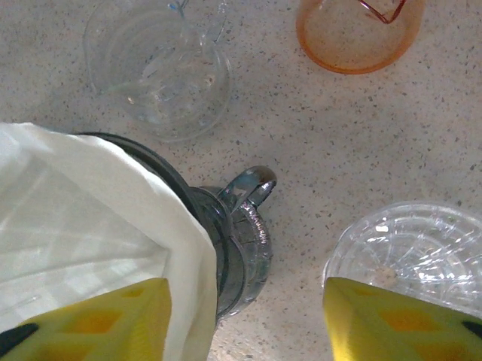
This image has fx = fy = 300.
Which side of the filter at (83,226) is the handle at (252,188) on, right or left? right
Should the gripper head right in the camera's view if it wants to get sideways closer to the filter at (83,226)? no
